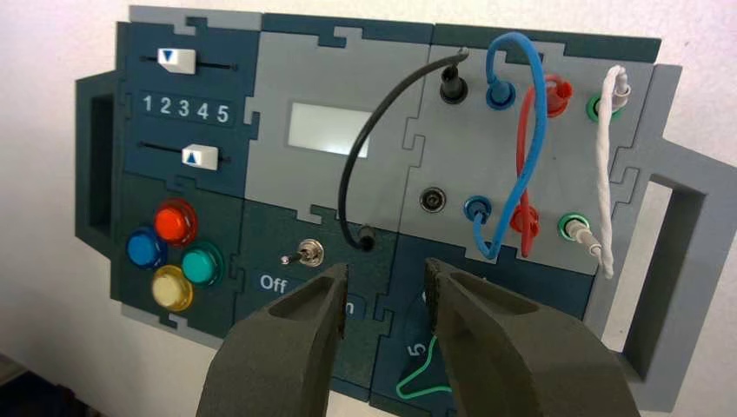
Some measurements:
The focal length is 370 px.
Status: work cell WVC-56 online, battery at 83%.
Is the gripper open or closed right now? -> The gripper is open, with a gap between its two fingers.
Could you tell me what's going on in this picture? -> A gripper's two dark fingers are in front of a grey and dark blue-green board made of interlocking panels with handles at the sides. The board has sliders, coloured round buttons, a metal toggle switch, a blank screen and sockets with coloured cables. It sits on a pale surface.
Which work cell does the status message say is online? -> The work cell that is online is WVC-56.
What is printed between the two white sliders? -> The numbers 1 to 5 are printed between the two sliders.
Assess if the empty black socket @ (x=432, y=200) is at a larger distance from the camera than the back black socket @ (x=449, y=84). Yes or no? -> Yes
